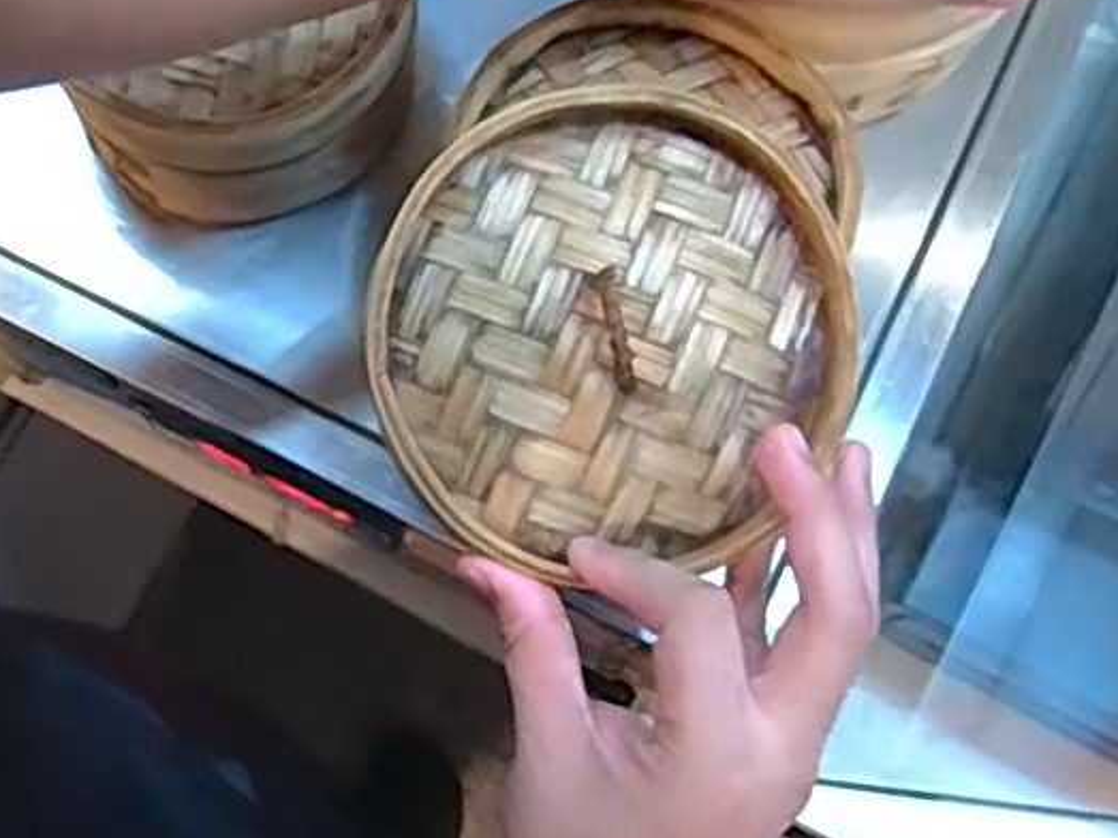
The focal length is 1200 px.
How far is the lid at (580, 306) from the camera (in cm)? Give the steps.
Edges: (557, 92), (557, 583)
Real size: about 15.2 cm
Size in the image = 583 - 92 = 491 px
Depth = focal length * real size / size in the image = 1200 * 15.2 / 491 = 37.1 cm
